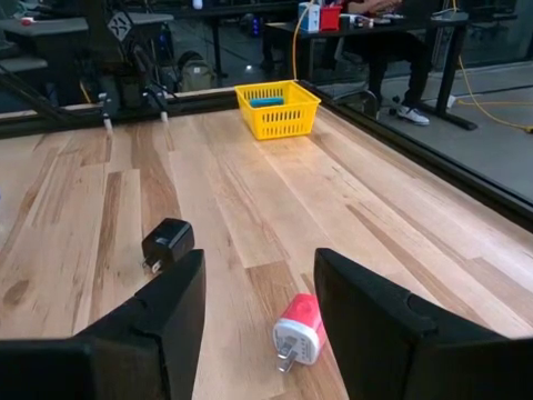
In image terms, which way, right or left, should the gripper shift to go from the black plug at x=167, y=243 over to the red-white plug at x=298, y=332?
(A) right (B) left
A
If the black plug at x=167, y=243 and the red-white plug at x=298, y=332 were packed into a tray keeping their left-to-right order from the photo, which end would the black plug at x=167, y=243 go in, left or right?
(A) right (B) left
B
